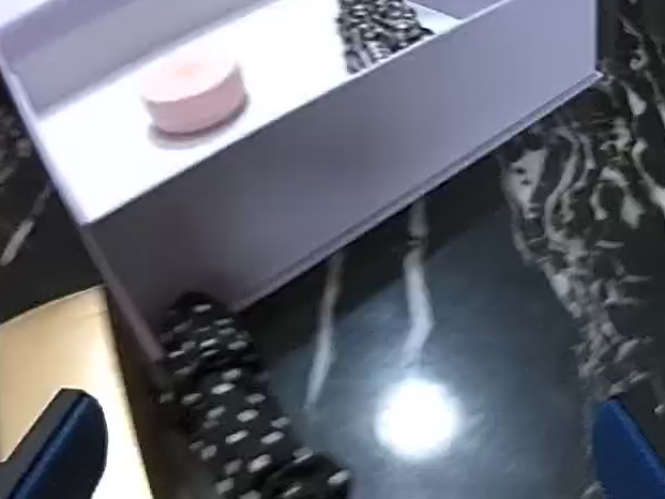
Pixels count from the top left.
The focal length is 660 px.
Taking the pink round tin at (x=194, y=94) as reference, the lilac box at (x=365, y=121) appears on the right side in the photo.
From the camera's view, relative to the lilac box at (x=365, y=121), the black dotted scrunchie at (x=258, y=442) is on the left.
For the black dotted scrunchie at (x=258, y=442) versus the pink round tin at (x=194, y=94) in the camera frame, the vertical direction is down.
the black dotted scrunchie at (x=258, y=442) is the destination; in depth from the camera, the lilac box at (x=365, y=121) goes closer
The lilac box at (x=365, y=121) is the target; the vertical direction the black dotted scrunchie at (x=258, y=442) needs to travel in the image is up.
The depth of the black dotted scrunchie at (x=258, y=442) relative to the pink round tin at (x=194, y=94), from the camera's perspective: closer.
